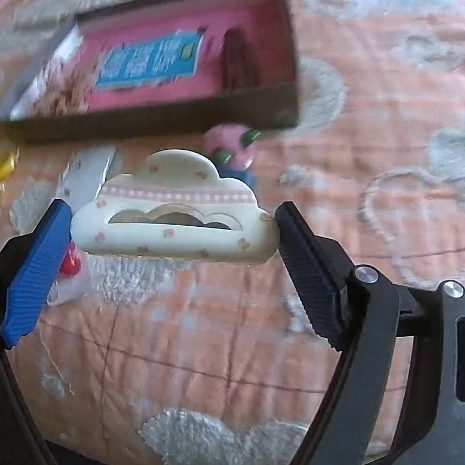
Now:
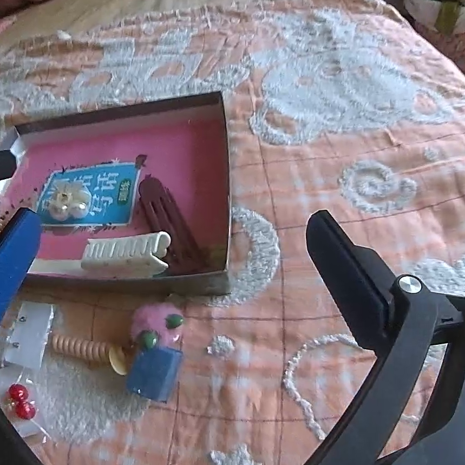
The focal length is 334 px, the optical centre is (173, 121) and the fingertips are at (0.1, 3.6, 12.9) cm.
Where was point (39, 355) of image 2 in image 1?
[94, 197]
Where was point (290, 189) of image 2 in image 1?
[347, 46]
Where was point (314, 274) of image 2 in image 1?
[379, 110]
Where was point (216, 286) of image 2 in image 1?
[288, 111]
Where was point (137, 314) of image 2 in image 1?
[209, 133]
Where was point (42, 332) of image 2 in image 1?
[98, 176]
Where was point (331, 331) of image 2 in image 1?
[404, 163]
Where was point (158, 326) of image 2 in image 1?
[232, 142]
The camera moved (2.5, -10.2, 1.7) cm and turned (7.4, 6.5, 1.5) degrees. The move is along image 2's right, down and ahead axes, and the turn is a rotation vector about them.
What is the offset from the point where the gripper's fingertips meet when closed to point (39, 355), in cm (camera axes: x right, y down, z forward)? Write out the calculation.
Match in image 1: (94, 197)
Lens distortion: too large to triangulate
Depth ~ 20.2 cm
Right of the camera ~ -10.7 cm
Down from the camera ~ 18.9 cm
Offset = (right, down, depth) - fingertips = (-10.7, 18.9, 20.2) - (0.1, 3.6, 12.9) = (-10.8, 15.3, 7.3) cm
Between the fingers? no
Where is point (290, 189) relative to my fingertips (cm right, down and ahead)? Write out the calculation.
Match in image 1: (347, 46)
Lens distortion: too large to triangulate
Depth ~ 29.4 cm
Right of the camera ~ 11.0 cm
Down from the camera ~ 6.4 cm
Offset = (right, down, depth) - fingertips = (11.0, 6.4, 29.4) - (0.1, 3.6, 12.9) = (10.9, 2.8, 16.5) cm
Between the fingers? no
